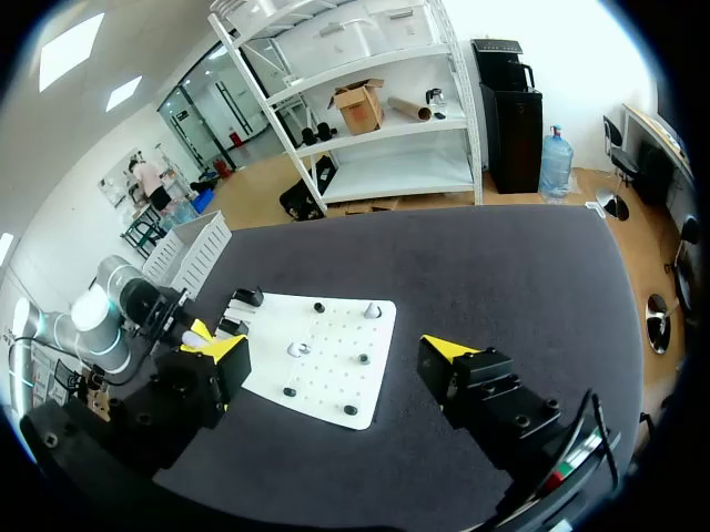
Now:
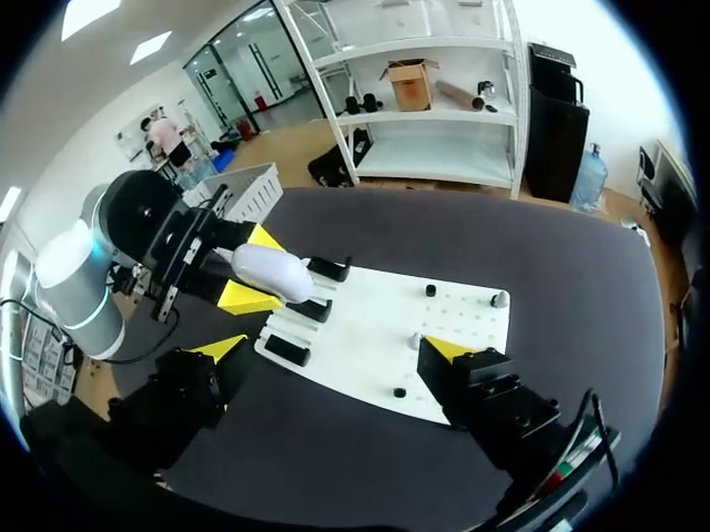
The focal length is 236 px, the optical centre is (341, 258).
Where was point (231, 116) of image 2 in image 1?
[206, 156]
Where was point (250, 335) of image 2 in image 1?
hidden
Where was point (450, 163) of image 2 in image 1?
[411, 177]
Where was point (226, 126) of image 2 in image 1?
[203, 167]
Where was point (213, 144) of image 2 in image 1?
[192, 185]
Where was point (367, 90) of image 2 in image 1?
[322, 119]
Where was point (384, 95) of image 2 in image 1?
[336, 122]
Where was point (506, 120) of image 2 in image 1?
[456, 124]
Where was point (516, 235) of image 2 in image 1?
[415, 245]
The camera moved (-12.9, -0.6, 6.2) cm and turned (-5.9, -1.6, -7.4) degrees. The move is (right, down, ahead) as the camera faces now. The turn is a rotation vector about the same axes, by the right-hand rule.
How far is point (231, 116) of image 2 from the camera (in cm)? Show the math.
Match in image 1: (206, 156)
Lens distortion: too large to triangulate
Depth ~ 339.6 cm
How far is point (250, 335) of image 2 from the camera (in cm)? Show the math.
Match in image 1: hidden, so can't triangulate
Depth ~ 31.0 cm
